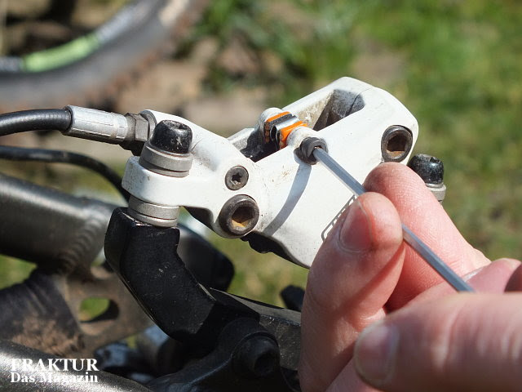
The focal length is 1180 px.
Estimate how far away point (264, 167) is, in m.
0.295
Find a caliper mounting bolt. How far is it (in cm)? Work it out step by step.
Location: (430, 173)
Edges: (418, 154), (444, 195)
Apparent span = √((444 − 418)² + (195 − 154)²) = 49 px
Physical span ≈ 1.3 cm
Distance = focal length × physical span ÷ apparent span = 1180 × 1.3 ÷ 49 = 31.3 cm
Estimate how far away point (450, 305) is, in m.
0.229
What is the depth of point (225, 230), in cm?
29.2
